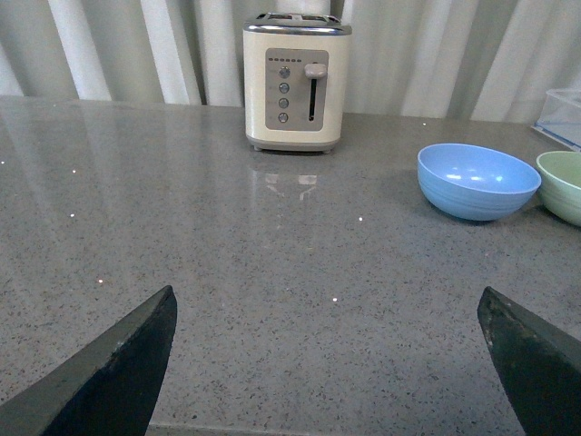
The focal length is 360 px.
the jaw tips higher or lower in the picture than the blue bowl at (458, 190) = lower
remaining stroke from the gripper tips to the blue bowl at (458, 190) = 267 millimeters
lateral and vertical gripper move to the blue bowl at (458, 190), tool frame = 169 millimeters right, then 90 millimeters down
